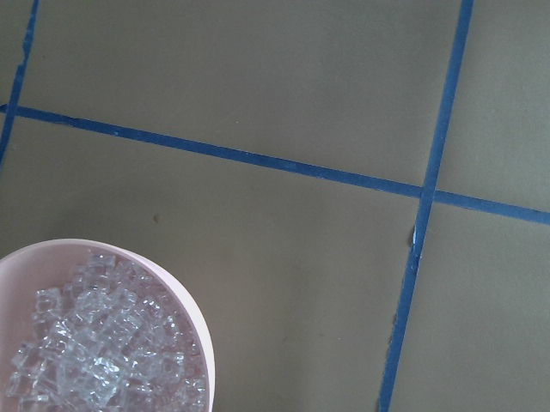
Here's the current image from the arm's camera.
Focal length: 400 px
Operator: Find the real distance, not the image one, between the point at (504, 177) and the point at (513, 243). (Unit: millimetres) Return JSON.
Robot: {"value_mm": 57}
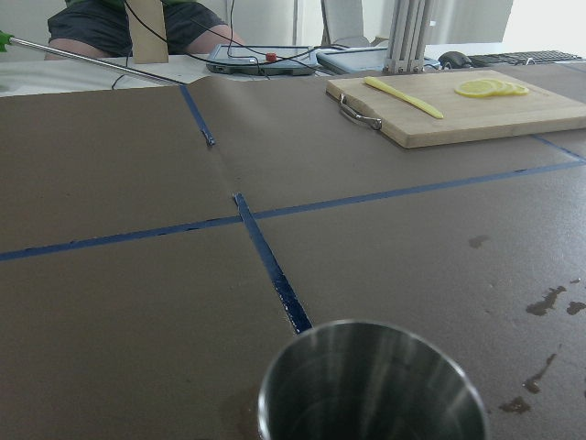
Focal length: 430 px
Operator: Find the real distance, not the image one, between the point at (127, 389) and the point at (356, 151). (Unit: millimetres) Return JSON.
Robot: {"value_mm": 349}
